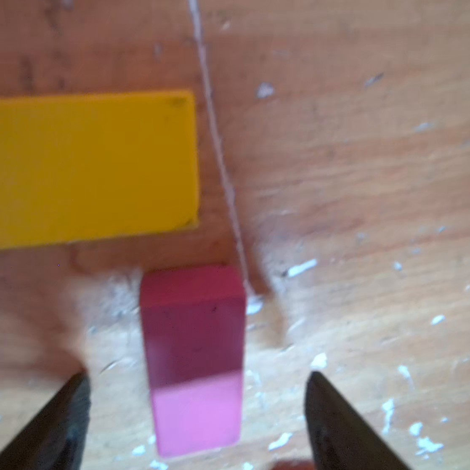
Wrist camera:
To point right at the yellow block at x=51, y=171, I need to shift three centimetres to the left and seven centimetres up.
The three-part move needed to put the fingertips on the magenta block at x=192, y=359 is zero centimetres to the left, two centimetres up and one centimetre back.
